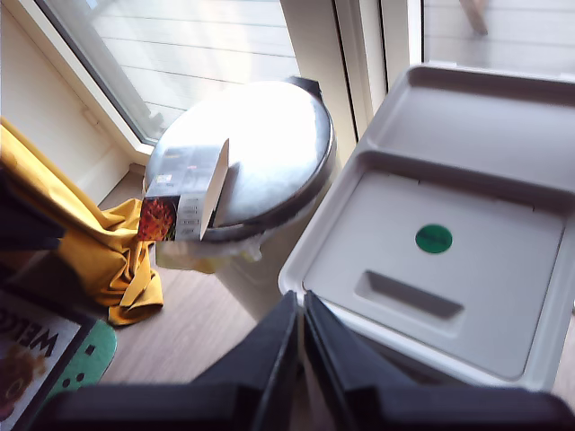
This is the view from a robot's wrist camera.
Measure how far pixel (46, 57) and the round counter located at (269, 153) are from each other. 75.3cm
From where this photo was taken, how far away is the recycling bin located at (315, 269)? 44.4cm
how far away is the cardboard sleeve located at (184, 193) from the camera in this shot 53.5cm
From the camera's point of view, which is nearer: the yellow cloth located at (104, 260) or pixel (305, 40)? pixel (305, 40)
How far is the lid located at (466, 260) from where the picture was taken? 40.5cm
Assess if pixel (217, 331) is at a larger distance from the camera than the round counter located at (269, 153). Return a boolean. true
